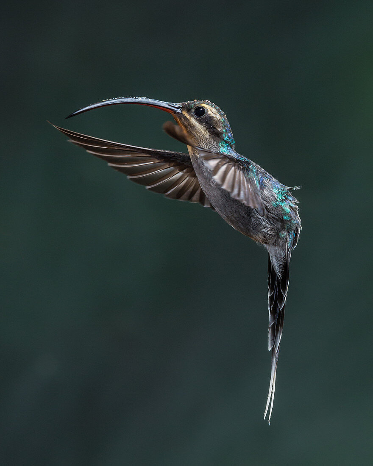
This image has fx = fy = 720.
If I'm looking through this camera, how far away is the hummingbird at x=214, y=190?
23.6 centimetres
